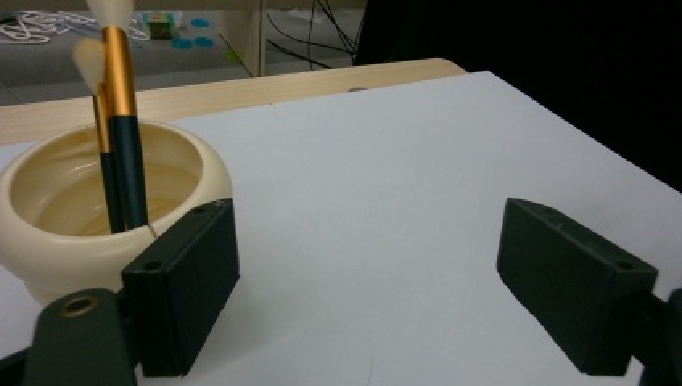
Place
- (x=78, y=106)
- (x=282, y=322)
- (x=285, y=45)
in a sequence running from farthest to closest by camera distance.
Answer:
(x=285, y=45) > (x=78, y=106) > (x=282, y=322)

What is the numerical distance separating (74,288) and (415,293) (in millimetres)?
211

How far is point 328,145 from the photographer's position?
1.223ft

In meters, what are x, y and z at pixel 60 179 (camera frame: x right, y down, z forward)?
(-0.146, -0.007, 0.180)

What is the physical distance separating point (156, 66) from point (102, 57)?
1.775 meters

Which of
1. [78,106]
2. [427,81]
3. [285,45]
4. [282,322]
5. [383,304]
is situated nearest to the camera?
[282,322]

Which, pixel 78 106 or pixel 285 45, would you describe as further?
pixel 285 45

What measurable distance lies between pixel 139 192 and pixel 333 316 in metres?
0.145

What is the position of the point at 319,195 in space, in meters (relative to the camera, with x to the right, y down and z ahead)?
(-0.020, 0.002, 0.320)

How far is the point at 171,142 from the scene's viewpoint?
0.655 feet

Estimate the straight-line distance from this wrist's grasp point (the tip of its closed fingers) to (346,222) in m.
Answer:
0.190

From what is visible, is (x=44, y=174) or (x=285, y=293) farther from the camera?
(x=285, y=293)

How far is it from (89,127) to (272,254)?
141mm

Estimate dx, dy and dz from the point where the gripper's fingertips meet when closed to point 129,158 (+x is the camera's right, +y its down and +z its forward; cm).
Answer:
(-11.6, -2.5, 6.1)

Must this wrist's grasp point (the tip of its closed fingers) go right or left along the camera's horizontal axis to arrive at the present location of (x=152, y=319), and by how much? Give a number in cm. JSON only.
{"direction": "left", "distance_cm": 4.5}

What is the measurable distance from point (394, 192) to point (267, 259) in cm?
14.3

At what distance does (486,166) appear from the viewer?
0.404m

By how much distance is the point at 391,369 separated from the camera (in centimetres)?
22.3

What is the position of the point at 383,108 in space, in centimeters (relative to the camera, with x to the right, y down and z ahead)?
(5.5, -10.9, 45.0)

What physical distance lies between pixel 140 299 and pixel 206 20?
8.099ft

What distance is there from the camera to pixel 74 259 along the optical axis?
13.4 cm

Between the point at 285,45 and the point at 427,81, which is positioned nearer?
the point at 427,81

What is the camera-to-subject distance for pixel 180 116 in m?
0.395

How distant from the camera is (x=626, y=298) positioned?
6.6cm

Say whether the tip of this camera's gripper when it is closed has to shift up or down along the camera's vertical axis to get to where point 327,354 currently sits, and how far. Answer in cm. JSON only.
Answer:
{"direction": "down", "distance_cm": 9.5}

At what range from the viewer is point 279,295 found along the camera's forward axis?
24.4 centimetres

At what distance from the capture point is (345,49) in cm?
210.7
